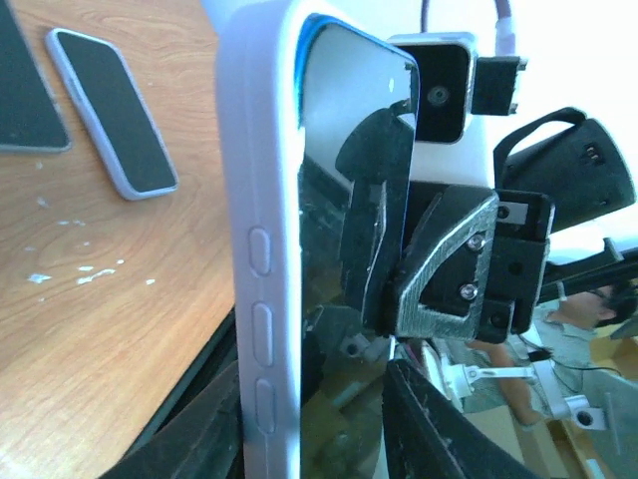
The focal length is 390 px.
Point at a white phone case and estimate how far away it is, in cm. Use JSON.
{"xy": [81, 100], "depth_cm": 31.5}
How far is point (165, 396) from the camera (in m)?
0.305
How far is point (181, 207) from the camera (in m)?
0.404
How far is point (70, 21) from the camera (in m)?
0.349
